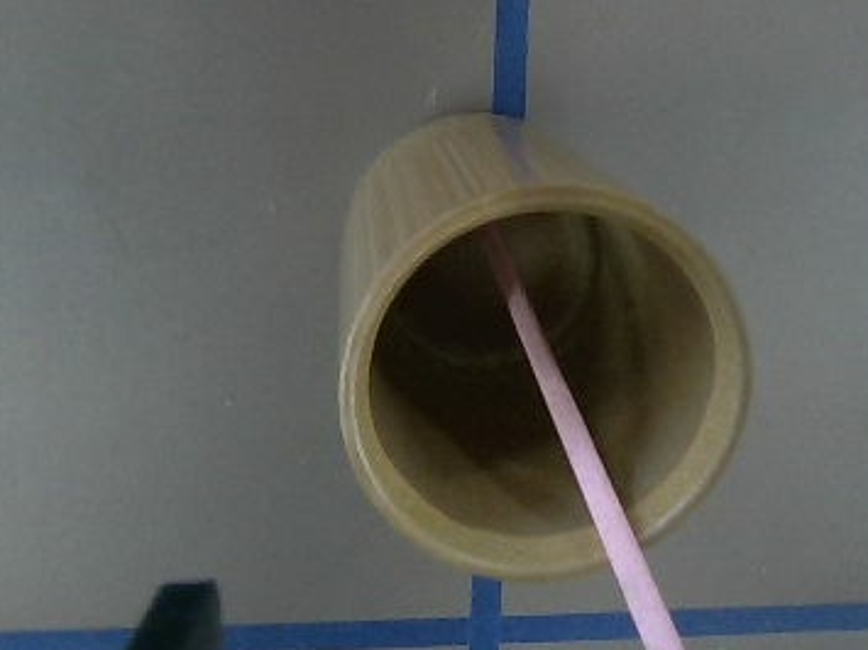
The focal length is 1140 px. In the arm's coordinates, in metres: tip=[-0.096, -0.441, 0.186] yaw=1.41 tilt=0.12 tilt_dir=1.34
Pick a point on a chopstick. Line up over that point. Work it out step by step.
Chopstick: pixel (597, 492)
Going straight down, the gripper lands at: (448, 314)
Error right in the picture ≈ 0.020 m
Error up in the picture ≈ -0.013 m
Picture right, in the arm's axes = (cos(yaw), sin(yaw)) = (cos(1.41), sin(1.41)) = (0.160, 0.987)
Picture up, in the arm's axes = (-sin(yaw), cos(yaw)) = (-0.987, 0.160)
Move = error right · picture right + error up · picture up = 0.020 · (0.160, 0.987) + (-0.013) · (-0.987, 0.160) = (0.016, 0.018) m
Goal = tip + move = (-0.096, -0.441) + (0.016, 0.018) = (-0.080, -0.423) m
Length of the move = √(0.016² + 0.018²) = 0.024 m
Lined up before the move (within 0.02 m)? 0.024 ≥ 0.02, so no
